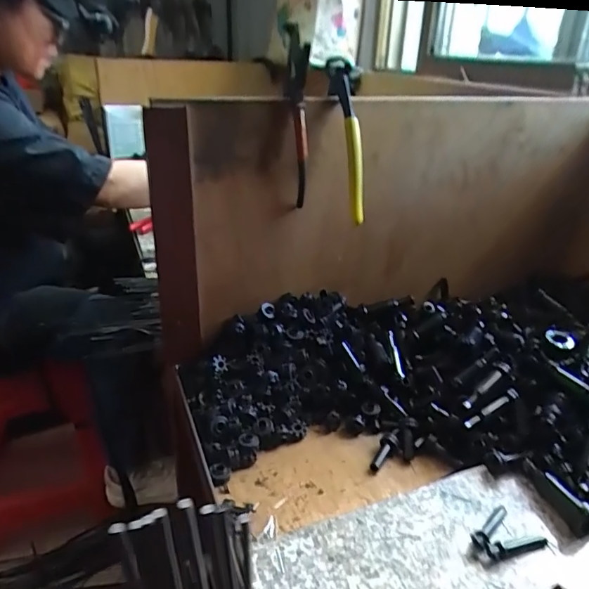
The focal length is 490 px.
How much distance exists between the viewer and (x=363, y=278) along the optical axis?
0.599 metres

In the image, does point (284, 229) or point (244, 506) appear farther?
point (284, 229)

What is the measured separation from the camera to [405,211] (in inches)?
23.03

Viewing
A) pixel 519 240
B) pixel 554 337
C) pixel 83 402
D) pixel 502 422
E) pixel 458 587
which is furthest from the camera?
pixel 83 402

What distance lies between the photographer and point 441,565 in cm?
34.5

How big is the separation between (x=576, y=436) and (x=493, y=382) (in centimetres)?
8.1

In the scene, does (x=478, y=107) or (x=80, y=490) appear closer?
(x=478, y=107)

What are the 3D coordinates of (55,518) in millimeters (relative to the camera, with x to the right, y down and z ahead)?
(-591, 553, 1210)

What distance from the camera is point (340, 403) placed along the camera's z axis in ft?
1.630

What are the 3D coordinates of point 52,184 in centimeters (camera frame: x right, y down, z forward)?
(-43.8, -19.9, 88.7)

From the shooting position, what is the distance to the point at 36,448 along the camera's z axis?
4.822ft

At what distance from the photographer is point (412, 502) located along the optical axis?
15.31 inches

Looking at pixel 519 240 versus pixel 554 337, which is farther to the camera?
pixel 519 240

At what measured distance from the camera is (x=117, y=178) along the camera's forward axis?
3.028 ft

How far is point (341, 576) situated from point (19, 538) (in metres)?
1.203

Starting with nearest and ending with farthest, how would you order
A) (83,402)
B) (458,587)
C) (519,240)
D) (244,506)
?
(458,587) < (244,506) < (519,240) < (83,402)

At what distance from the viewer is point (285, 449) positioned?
0.472 m

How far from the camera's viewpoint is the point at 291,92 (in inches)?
18.58

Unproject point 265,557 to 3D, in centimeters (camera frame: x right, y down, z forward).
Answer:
(-2.1, 18.5, 34.5)

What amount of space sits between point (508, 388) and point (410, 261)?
21.1 cm

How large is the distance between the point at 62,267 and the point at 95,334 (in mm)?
579

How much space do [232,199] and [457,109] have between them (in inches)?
10.63

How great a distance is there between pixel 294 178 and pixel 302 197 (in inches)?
1.01
